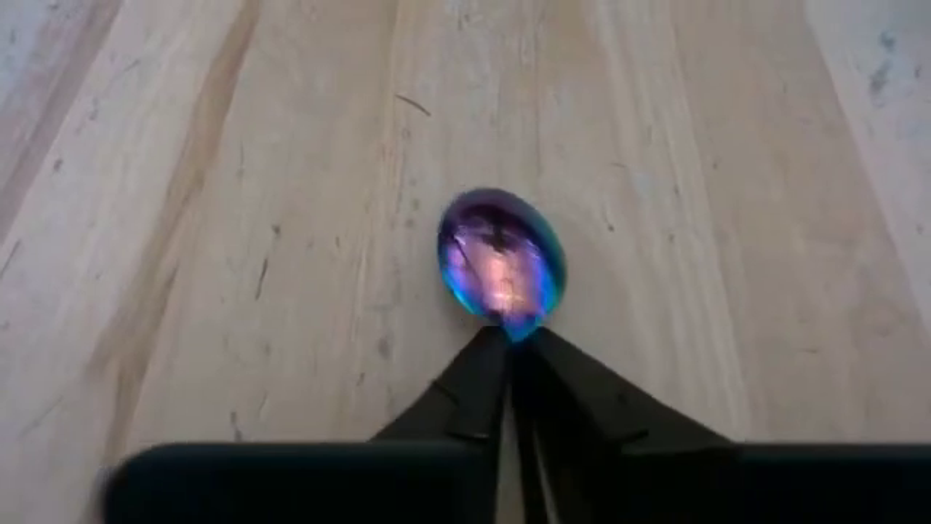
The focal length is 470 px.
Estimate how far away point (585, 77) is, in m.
0.122
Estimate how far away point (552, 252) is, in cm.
9.7
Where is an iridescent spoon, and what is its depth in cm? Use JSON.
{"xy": [501, 270], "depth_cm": 9.4}
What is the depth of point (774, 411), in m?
0.093
